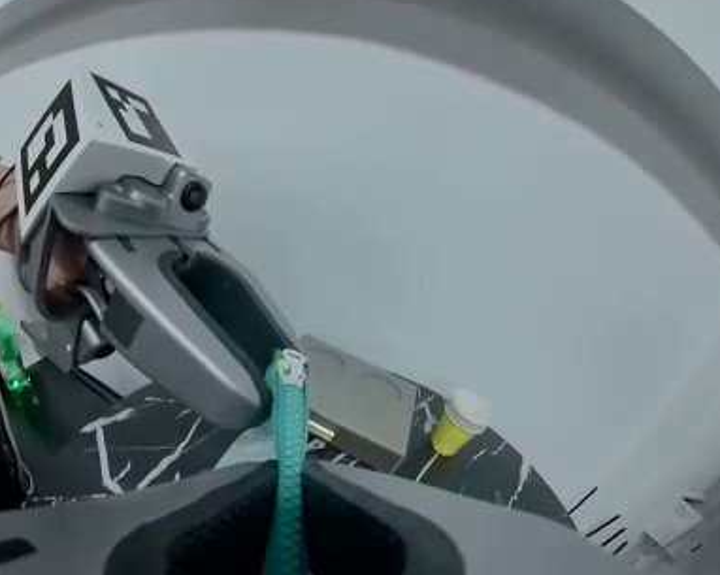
- How far away does pixel x=95, y=147 sit from the point where this was shot?
A: 11.2 cm
B: 8.0 cm
- B
- distance from camera to pixel x=106, y=176?
A: 19.3 cm
B: 9.8 cm
- B
- how far pixel x=106, y=176 from pixel x=283, y=308
A: 106.0 cm
B: 72.5 cm
C: 49.5 cm
- C
- From where the camera stands, is pixel x=432, y=185 or pixel x=283, y=308 closer?
A: pixel x=283, y=308
B: pixel x=432, y=185
- B
- Judge whether pixel x=294, y=372 lies more than 27 cm away from the camera.
A: Yes
B: No
- B
- Tell me how far it is between pixel x=134, y=278 and pixel x=432, y=185.
A: 49.6 cm
B: 97.8 cm
C: 192.6 cm
D: 379.5 cm
- A
- Estimate how far pixel x=95, y=147 lies from pixel x=294, y=372 in the physical scene.
A: 9.1 cm
B: 13.0 cm
- B
- Tell me the distance from the viewpoint to pixel x=262, y=198.
A: 5.2 cm
B: 11.3 cm
C: 24.3 cm
D: 52.5 cm
- D
